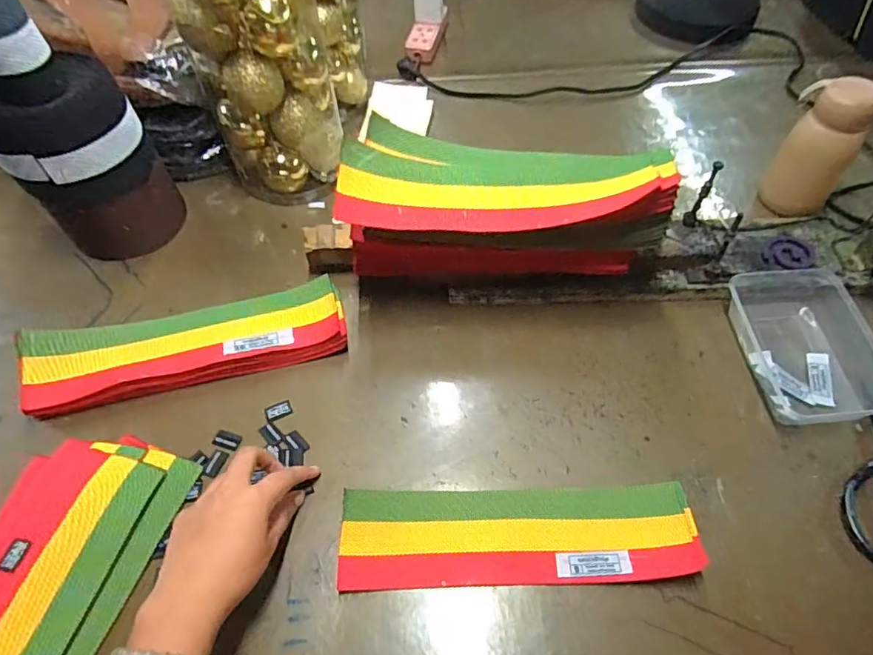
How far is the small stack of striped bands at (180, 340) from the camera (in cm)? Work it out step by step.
Edges: (19, 377), (345, 317)
Physical span: about 31.9 cm
Apparent span = sqrt((345 - 19)^2 + (377 - 317)^2) = 331 px
Focal length: about 520 px
Distance from the camera = focal length * physical span / apparent span = 520 * 31.9 / 331 = 50.1 cm
